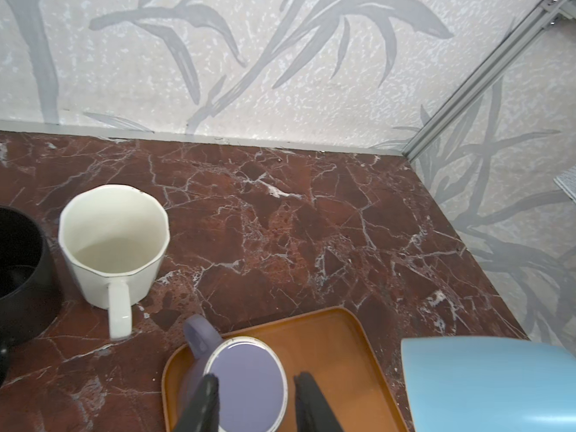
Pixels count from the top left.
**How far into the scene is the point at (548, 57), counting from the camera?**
Approximately 0.622 m

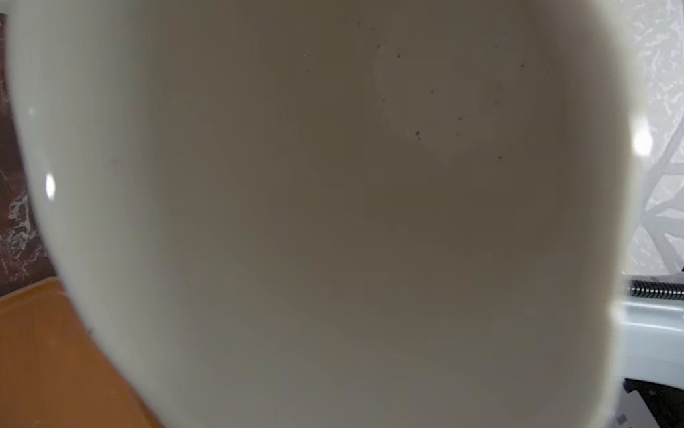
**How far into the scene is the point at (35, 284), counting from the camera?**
Approximately 0.365 m

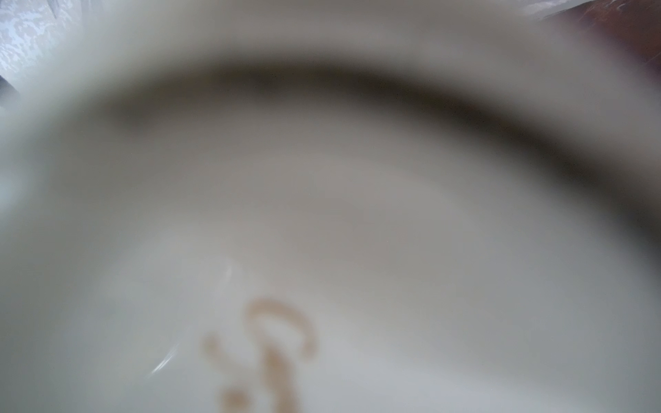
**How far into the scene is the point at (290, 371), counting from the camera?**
Approximately 0.074 m

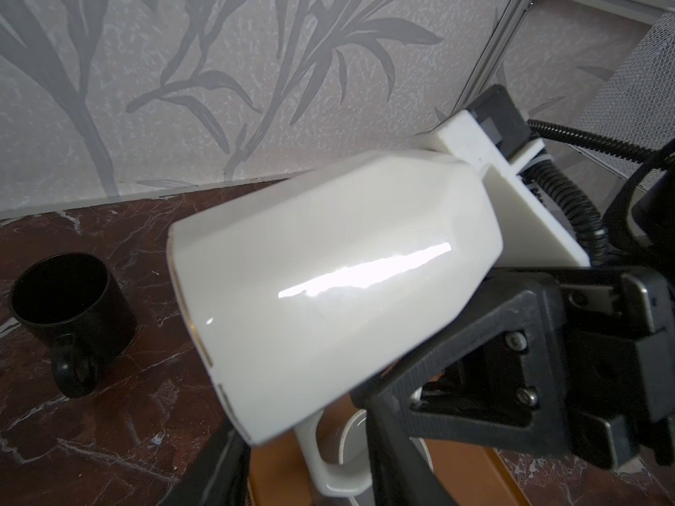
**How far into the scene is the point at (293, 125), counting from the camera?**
Approximately 0.570 m

